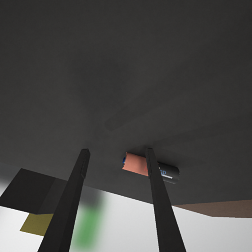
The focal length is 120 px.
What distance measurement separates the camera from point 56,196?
153.5cm

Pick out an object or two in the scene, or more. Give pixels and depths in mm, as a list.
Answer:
- battery (141, 168): 147 mm

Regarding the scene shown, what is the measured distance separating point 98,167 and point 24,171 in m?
1.417

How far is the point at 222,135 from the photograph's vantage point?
10.1 centimetres

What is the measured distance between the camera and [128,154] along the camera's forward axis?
0.152 m

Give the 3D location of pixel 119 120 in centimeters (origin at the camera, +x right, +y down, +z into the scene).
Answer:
(-0.6, -0.5, 11.3)

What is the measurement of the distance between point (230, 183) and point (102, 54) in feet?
0.738

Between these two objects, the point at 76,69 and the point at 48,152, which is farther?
the point at 48,152

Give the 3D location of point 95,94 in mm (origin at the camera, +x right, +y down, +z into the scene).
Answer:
(-23, -24, 94)

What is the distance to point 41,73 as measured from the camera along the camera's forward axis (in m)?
0.088

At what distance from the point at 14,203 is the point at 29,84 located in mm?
1495

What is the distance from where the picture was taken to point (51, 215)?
1.713 m

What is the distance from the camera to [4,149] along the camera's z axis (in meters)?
0.270

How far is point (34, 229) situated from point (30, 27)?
236.8 centimetres

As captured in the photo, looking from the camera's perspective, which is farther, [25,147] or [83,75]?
[25,147]

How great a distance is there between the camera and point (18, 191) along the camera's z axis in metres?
1.119

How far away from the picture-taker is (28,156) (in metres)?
0.270

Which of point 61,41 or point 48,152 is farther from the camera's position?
point 48,152
